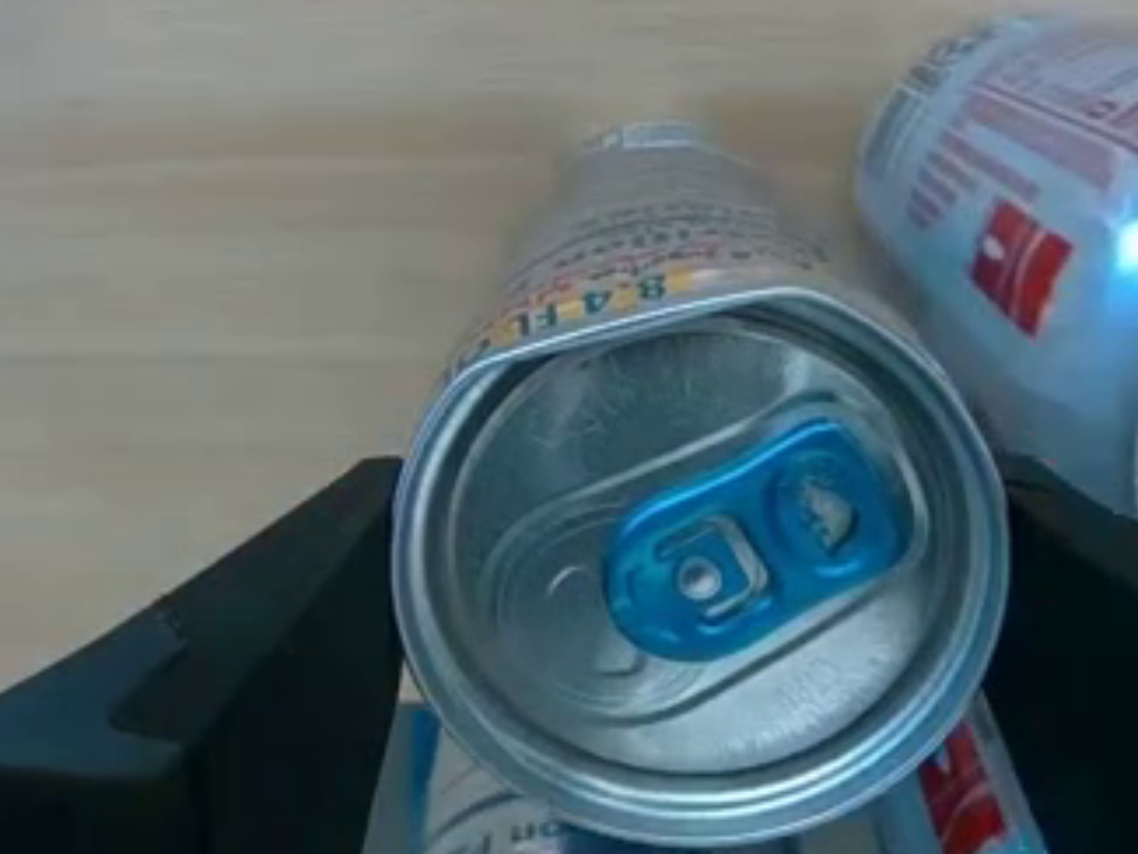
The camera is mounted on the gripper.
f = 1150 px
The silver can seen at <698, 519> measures 5.0 cm across.
